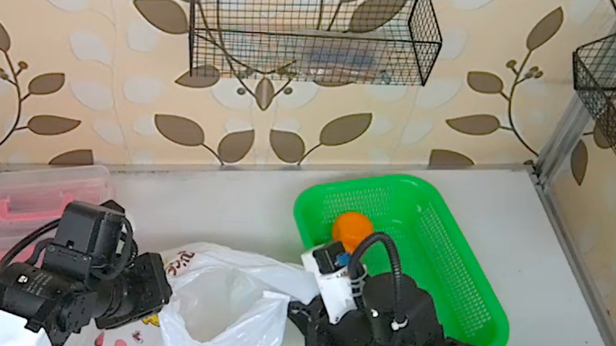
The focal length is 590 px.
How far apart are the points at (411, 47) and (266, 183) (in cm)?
39.8
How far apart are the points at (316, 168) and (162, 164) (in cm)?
32.8
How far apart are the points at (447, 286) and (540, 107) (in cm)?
42.7
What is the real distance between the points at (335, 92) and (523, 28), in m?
0.335
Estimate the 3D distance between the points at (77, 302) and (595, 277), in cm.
101.1
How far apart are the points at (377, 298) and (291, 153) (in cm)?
67.2
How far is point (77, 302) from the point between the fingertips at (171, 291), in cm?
25.0
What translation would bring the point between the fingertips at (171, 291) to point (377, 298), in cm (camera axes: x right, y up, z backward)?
22.9, 1.0, 16.7
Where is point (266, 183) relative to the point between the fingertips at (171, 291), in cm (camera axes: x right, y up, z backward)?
15.6, 17.8, -44.0
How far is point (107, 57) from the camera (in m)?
1.067
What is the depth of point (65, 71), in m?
1.098
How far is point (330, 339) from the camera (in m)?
0.707
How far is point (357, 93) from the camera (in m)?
1.135
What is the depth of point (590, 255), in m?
1.141
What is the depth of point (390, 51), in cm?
95.3
